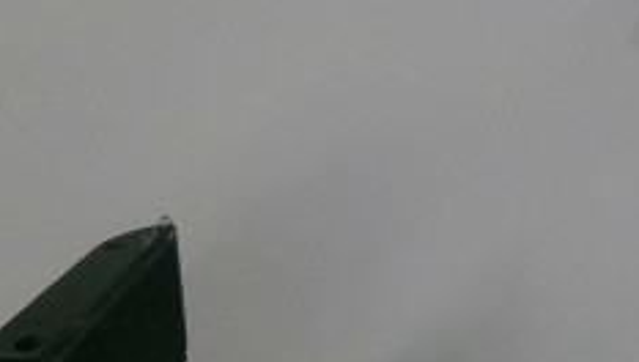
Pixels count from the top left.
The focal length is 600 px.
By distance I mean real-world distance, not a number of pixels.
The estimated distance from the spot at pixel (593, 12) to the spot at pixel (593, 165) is 3 inches.
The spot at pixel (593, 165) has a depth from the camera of 7 inches.
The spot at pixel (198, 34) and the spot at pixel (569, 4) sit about 6 inches from each other.
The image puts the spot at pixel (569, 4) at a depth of 9 inches.
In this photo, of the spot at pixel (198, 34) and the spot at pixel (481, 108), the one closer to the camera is the spot at pixel (481, 108).
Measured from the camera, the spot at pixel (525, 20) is 9 inches away.
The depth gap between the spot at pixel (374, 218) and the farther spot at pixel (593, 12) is 2 inches.
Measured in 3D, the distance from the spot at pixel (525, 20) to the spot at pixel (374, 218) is 4 inches.
